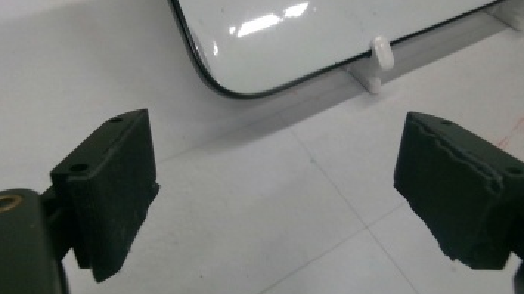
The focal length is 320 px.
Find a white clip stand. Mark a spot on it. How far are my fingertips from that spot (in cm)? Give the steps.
Where the fingertips would meet: at (271, 145), depth ≈ 10.8 cm
White clip stand: at (366, 68), depth ≈ 21.9 cm
Ahead = object depth − fingertip depth = 21.9 − 10.8 = 11.1 cm
Right of the fingertips ≈ 7.1 cm
Down from the fingertips ≈ -5.8 cm
Total distance = √(ahead² + right² + down²) = √(11.1² + 7.1² + (-5.8)²) = 14.4 cm
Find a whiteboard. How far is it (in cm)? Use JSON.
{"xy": [273, 31], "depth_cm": 18.4}
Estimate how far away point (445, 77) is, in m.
0.24
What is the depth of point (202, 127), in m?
0.21
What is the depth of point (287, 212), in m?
0.18
